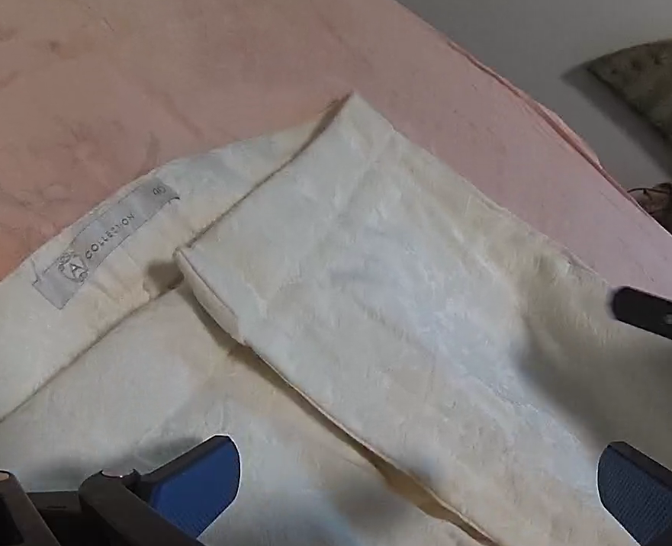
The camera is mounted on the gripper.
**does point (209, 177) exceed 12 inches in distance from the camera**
no

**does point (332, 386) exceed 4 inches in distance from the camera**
yes

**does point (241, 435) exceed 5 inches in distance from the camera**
yes

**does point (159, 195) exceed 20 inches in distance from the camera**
no

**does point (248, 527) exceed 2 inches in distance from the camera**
yes

